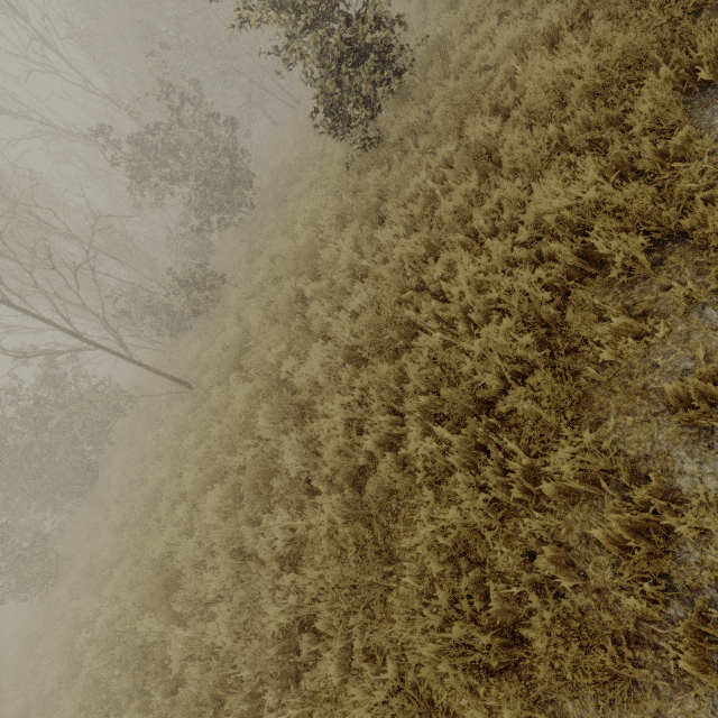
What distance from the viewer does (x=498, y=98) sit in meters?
5.48

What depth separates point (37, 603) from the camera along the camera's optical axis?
13.6 meters

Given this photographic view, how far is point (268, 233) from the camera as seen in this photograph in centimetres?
1204

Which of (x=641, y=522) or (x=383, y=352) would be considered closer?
(x=641, y=522)

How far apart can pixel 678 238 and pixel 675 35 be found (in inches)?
80.6

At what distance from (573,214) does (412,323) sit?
215 cm

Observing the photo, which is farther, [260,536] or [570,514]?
[260,536]

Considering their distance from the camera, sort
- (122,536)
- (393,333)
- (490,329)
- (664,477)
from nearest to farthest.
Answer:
1. (664,477)
2. (490,329)
3. (393,333)
4. (122,536)

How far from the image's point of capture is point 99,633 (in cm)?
776

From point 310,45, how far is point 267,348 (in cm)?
569

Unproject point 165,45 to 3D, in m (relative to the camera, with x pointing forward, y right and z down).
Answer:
(11.76, -6.34, -10.27)

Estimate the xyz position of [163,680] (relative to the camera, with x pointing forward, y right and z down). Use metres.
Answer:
(5.05, -2.75, 4.52)

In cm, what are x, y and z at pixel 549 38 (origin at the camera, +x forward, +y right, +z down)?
(550, 291, -491)

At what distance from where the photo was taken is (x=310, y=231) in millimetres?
8906

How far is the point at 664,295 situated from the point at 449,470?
2.29 meters

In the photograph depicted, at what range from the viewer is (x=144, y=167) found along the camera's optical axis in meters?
12.3

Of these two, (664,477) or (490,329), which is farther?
(490,329)

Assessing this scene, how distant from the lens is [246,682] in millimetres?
4062

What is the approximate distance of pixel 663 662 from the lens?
1939 millimetres

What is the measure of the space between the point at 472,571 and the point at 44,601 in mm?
16334

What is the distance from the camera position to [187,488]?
741cm

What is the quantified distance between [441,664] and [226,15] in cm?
2347

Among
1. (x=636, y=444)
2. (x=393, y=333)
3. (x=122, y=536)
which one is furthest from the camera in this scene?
(x=122, y=536)
